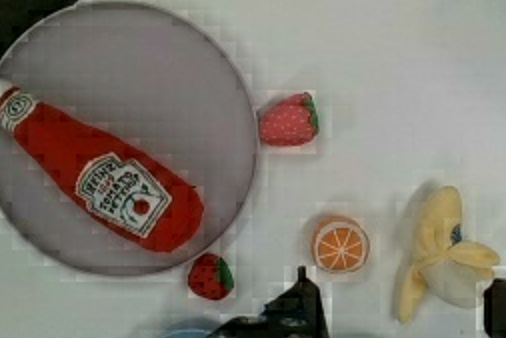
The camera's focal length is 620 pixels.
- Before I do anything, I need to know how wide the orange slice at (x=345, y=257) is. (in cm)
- 5.0 centimetres
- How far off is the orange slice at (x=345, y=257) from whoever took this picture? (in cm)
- 54.9 centimetres
